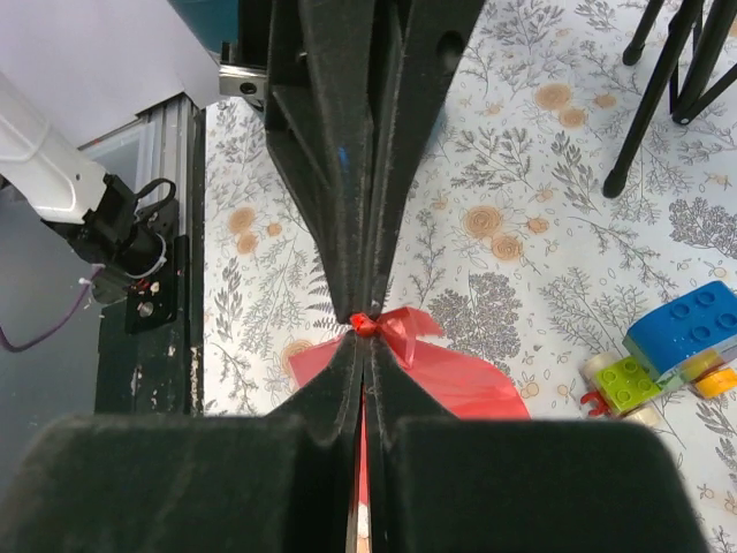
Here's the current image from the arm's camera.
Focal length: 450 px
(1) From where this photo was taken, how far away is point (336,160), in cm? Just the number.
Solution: 12
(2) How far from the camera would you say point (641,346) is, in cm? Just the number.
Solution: 27
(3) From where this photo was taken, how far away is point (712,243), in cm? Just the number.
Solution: 39
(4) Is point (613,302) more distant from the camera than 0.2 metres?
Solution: Yes
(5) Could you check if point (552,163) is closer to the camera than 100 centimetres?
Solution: Yes
